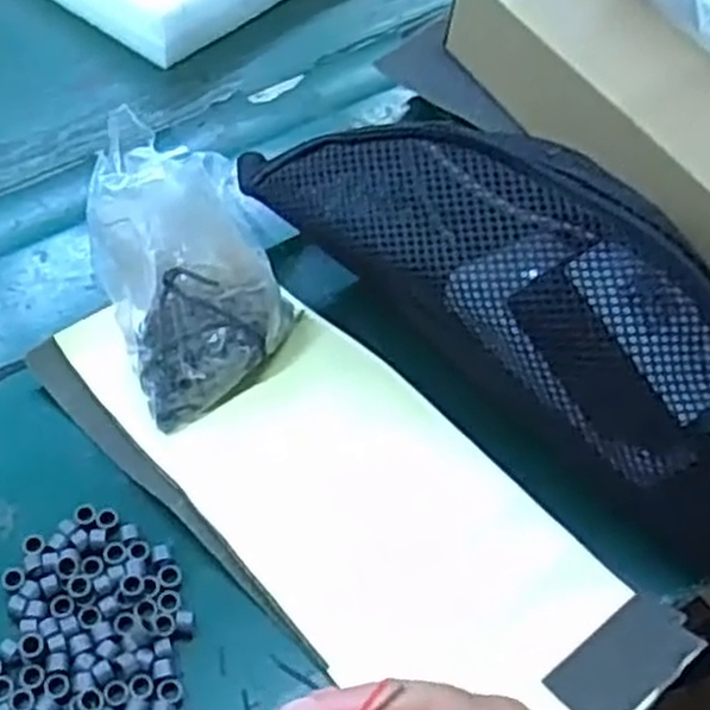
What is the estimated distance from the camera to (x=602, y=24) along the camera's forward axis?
1.656 ft

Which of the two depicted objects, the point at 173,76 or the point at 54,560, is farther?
the point at 173,76

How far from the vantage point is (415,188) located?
449mm

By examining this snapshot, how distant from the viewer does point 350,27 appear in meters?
0.659

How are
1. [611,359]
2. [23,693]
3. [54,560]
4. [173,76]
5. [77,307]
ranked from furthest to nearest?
[173,76] → [77,307] → [611,359] → [54,560] → [23,693]

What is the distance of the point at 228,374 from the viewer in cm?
42.3

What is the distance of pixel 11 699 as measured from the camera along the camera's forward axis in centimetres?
33.3

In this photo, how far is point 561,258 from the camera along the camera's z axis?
415mm

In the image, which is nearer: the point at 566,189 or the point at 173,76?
the point at 566,189

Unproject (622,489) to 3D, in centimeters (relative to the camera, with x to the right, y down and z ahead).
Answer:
(11.6, 6.0, 42.6)

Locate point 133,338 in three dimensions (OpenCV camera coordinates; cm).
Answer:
(-10.7, -0.8, 41.8)

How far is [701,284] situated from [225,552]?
0.222 metres

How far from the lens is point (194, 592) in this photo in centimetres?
37.5

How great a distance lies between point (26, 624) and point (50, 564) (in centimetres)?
2.8

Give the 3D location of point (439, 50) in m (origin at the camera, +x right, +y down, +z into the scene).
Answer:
(0.048, -0.185, 0.559)

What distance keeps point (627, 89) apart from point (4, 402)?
344 millimetres

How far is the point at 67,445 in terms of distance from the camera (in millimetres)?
415

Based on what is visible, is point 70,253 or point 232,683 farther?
point 70,253

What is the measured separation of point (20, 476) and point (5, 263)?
142 millimetres

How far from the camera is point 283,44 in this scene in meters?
0.648

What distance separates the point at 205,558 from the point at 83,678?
0.071m

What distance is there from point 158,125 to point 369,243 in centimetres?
18.3

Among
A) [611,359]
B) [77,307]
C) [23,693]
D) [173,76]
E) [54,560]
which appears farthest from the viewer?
[173,76]
